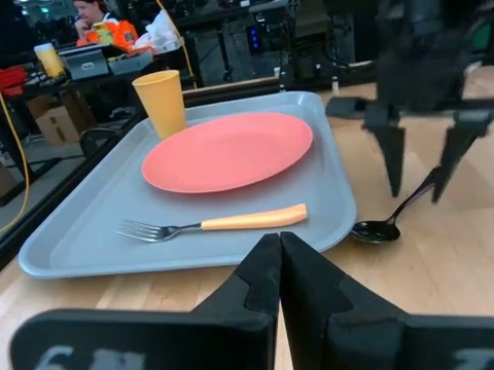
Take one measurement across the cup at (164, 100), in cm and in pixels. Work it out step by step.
Real span ≈ 6.6 cm
Edges: (146, 110), (181, 93)
Span in pixels = √((181 − 146)² + (110 − 93)²) = 39 px
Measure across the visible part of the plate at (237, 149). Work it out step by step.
Real span ≈ 23.7 cm
Edges: (144, 177), (310, 129)
Span in pixels = √((310 − 144)² + (177 − 129)²) = 173 px
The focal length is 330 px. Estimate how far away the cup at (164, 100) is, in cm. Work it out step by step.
Depth = focal length × real span / span in pixels = 330 × 6.6 / 39 = 55.8 cm
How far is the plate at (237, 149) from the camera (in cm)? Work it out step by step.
Depth = focal length × real span / span in pixels = 330 × 23.7 / 173 = 45.2 cm
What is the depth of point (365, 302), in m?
0.062
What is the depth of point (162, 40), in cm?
211.0
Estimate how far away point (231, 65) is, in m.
3.470
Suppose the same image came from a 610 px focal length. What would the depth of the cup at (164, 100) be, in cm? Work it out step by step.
Depth = focal length × real span / span in pixels = 610 × 6.6 / 39 = 103.2 cm
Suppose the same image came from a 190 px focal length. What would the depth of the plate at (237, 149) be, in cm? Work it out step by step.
Depth = focal length × real span / span in pixels = 190 × 23.7 / 173 = 26.0 cm
